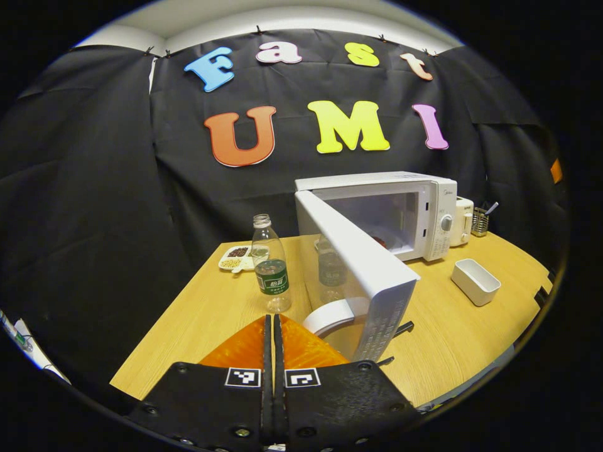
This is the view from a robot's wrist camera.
From where the picture was taken, the spot at pixel column 195, row 129 is about sixty-seven centimetres away.
distance from the spot at pixel column 387, row 327 to the spot at pixel column 193, row 366 is roughly twelve centimetres
The camera's distance to the spot at pixel column 397, row 157 comes out to eighty-one centimetres.
Relative to the spot at pixel column 387, row 327, the spot at pixel column 172, row 329 is further back by eighteen centimetres.
In camera coordinates, the spot at pixel column 406, row 161 has a depth of eighty-two centimetres.
